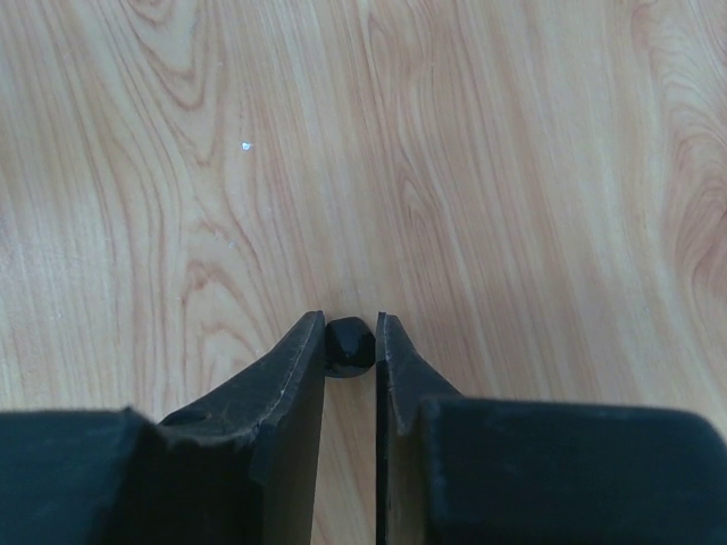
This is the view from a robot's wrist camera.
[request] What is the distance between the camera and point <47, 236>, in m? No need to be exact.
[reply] It's 0.15 meters away.
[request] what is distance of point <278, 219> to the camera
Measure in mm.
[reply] Close to 154 millimeters.
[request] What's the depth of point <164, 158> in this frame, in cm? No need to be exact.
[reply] Close to 15 centimeters.
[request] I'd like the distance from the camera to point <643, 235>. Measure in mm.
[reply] That's 161 millimeters.
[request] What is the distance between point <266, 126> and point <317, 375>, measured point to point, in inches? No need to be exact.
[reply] I'd say 3 inches.
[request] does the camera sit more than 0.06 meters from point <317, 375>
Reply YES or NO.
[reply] YES.
